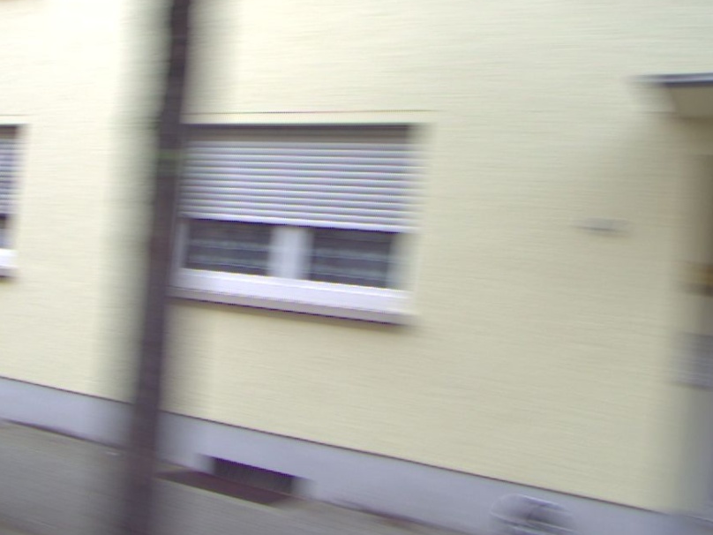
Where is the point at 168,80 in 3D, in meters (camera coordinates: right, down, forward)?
(-0.69, -0.65, 3.17)

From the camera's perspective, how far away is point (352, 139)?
23.3 ft

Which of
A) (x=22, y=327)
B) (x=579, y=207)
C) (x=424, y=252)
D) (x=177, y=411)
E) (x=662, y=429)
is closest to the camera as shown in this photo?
(x=177, y=411)

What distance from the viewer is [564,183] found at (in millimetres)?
6256

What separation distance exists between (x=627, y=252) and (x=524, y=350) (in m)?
0.93

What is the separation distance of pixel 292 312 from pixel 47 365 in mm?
2786

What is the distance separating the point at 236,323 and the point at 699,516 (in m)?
3.72

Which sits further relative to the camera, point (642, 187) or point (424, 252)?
point (424, 252)

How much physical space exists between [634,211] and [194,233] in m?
3.73

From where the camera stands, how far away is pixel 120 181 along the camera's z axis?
314 inches

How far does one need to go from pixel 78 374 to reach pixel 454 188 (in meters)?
3.91

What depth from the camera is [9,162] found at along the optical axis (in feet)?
28.7

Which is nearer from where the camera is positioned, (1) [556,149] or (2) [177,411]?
(2) [177,411]

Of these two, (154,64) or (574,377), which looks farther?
(574,377)

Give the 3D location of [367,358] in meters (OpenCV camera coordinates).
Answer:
(0.07, 0.69, 6.74)

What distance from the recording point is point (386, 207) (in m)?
6.90

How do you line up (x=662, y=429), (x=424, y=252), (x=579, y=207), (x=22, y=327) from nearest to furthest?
(x=662, y=429), (x=579, y=207), (x=424, y=252), (x=22, y=327)

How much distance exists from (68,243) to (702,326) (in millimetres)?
5532

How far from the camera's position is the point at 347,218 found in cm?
704

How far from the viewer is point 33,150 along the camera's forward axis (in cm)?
850

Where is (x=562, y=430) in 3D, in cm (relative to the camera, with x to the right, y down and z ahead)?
(140, 108, 609)

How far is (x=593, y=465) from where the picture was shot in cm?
595

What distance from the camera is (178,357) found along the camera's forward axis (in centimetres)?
317
